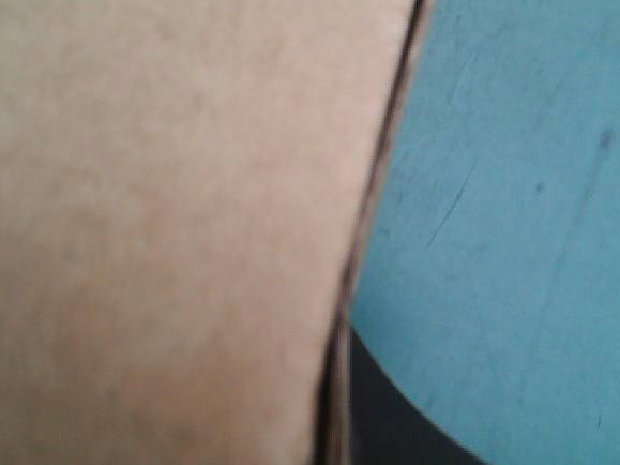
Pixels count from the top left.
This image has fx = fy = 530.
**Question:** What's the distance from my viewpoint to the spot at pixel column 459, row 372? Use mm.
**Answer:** ~236 mm.

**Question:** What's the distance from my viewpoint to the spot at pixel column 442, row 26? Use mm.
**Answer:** ~237 mm.

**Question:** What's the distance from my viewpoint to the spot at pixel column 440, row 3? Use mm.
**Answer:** ~237 mm.

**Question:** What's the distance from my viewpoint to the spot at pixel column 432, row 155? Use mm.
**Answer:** ~237 mm.

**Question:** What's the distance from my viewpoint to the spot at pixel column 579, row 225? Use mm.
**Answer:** ~237 mm.

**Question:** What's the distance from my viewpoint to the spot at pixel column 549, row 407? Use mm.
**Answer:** ~236 mm.

